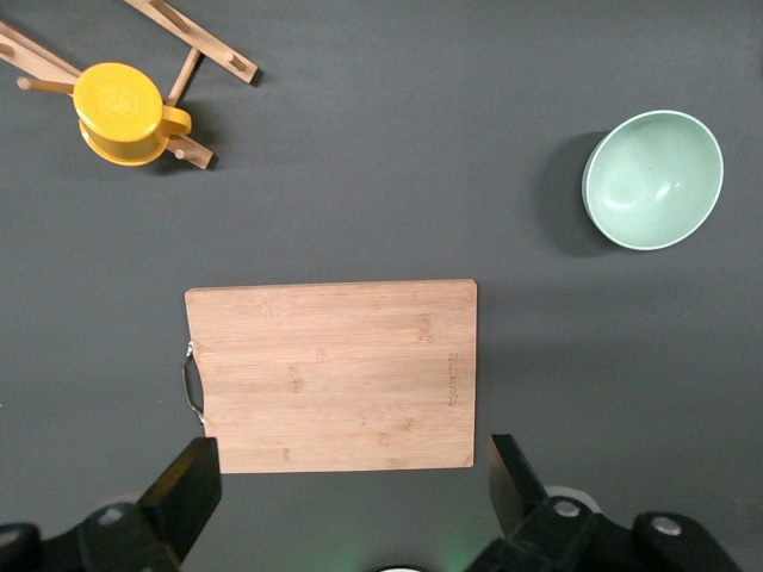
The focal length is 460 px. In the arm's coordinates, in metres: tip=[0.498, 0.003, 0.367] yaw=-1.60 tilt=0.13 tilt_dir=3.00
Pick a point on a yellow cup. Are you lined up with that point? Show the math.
Yellow cup: at (128, 124)
Where the gripper would land: (380, 274)
Gap right in the picture ≈ -0.209 m
Gap up in the picture ≈ 0.155 m
Picture right, in the arm's axes = (cos(yaw), sin(yaw)) = (cos(-1.60), sin(-1.60)) = (-0.029, -1.000)
Picture up, in the arm's axes = (-sin(yaw), cos(yaw)) = (1.000, -0.029)
Move = gap right · picture right + gap up · picture up = -0.209 · (-0.029, -1.000) + 0.155 · (1.000, -0.029) = (0.161, 0.205) m
New position = tip + move = (0.498, 0.003) + (0.161, 0.205) = (0.659, 0.208) m
Distance to move = √(0.161² + 0.205²) = 0.261 m
Lined up (within 0.02 m)? 0.261 ≥ 0.02, so no
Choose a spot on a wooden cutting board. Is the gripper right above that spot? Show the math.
Wooden cutting board: at (327, 375)
Where the gripper would land: (380, 274)
Gap right in the picture ≈ -0.066 m
Gap up in the picture ≈ -0.119 m
Picture right, in the arm's axes = (cos(yaw), sin(yaw)) = (cos(-1.60), sin(-1.60)) = (-0.029, -1.000)
Picture up, in the arm's axes = (-sin(yaw), cos(yaw)) = (1.000, -0.029)
Move = gap right · picture right + gap up · picture up = -0.066 · (-0.029, -1.000) + (-0.119) · (1.000, -0.029) = (-0.117, 0.069) m
New position = tip + move = (0.498, 0.003) + (-0.117, 0.069) = (0.381, 0.072) m
Distance to move = √((-0.117)² + 0.069²) = 0.136 m
Lined up (within 0.02 m)? 0.136 ≥ 0.02, so no
